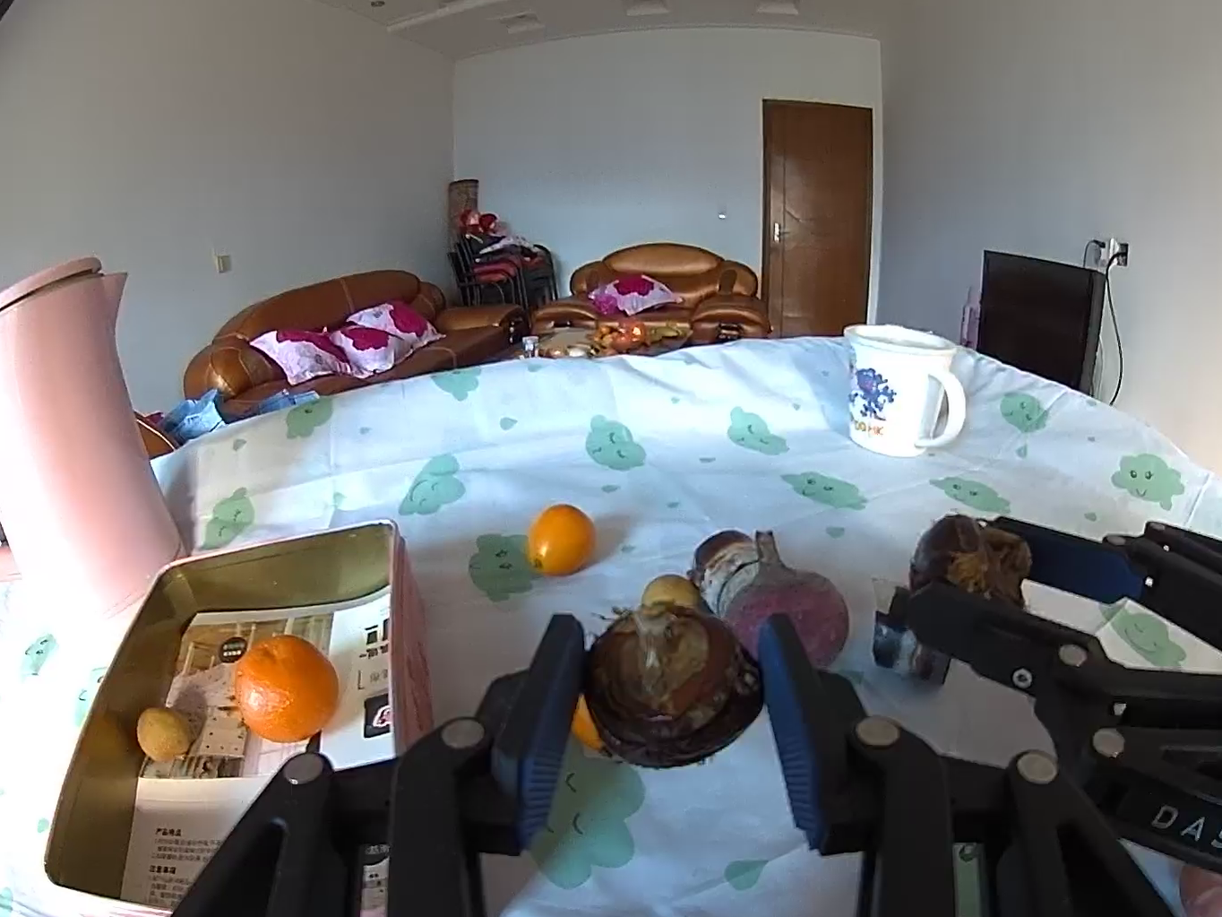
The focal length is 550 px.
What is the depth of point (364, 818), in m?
0.061
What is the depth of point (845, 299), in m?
4.097
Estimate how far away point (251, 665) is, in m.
0.160
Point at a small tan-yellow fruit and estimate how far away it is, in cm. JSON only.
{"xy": [674, 583], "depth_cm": 24.6}
